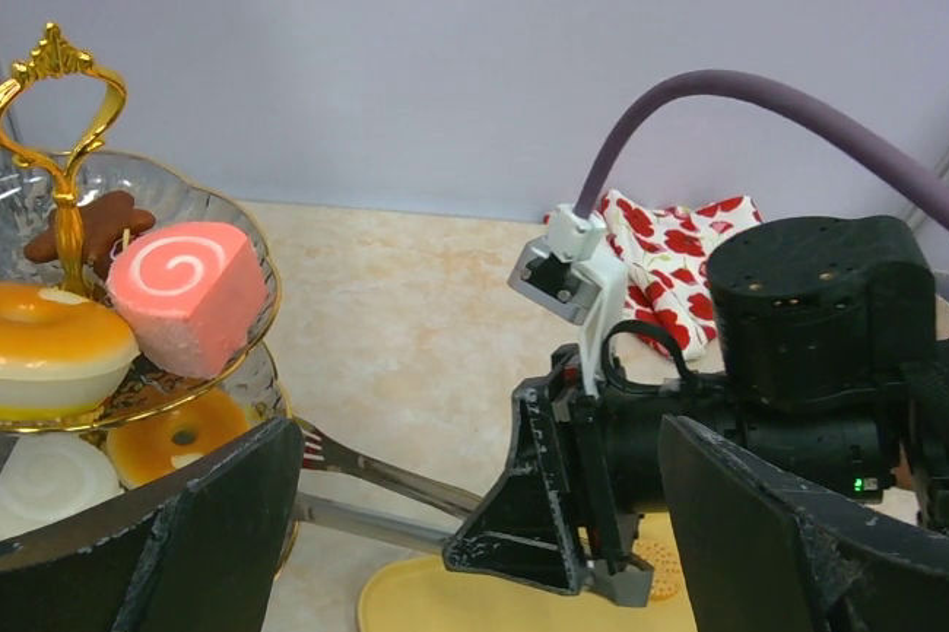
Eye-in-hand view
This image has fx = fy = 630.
Which half of the frame is the worse place to drop a tool that must not touch the orange tart at <9, 346>, left or right?
Left.
Which way, left or right, should you tell someone standing in front of the camera and facing it to turn so the orange tart at <9, 346> is straight ahead?
Right.
After a horizontal flip of the picture, which one should I tell a viewer is the leftmost, the white sweet at <45, 486> or the pink roll at <189, 297>?
The pink roll.
In the horizontal range covered by the white sweet at <45, 486> and the pink roll at <189, 297>, is the pink roll at <189, 297> at the left or right end?
Right.
